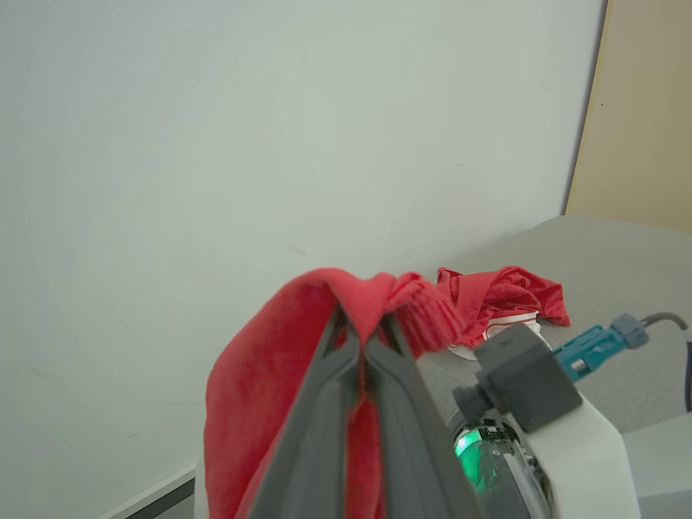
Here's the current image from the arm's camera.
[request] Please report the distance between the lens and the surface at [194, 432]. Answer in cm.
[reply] Estimated at 65.9 centimeters.
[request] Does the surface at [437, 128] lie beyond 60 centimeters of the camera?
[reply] yes
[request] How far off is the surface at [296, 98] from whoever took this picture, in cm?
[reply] 61.5 centimeters.
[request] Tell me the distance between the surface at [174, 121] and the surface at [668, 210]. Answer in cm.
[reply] That's roughly 148.3 centimeters.
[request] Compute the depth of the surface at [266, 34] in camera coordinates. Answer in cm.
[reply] Maybe 55.1 centimeters.
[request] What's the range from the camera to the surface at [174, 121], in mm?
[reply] 499 millimeters from the camera.
